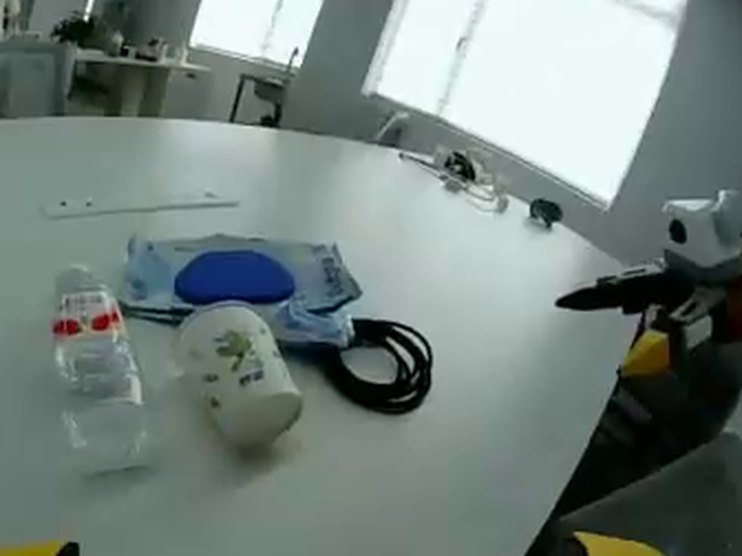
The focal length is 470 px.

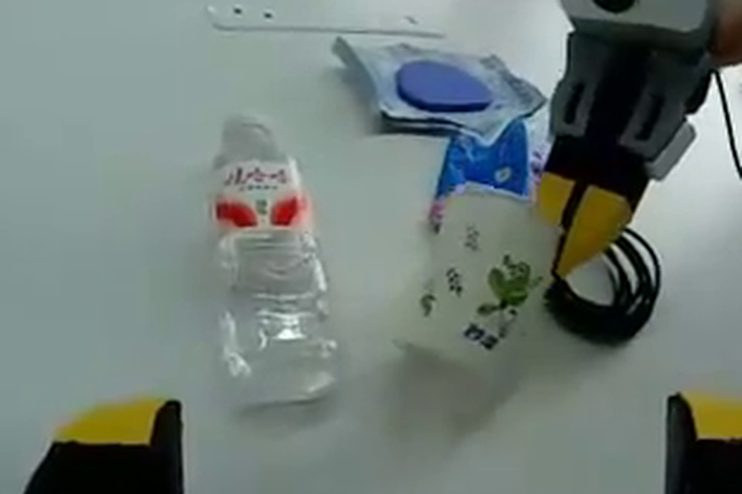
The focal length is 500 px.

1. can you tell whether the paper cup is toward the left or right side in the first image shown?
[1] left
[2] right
[1]
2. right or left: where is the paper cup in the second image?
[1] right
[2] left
[1]
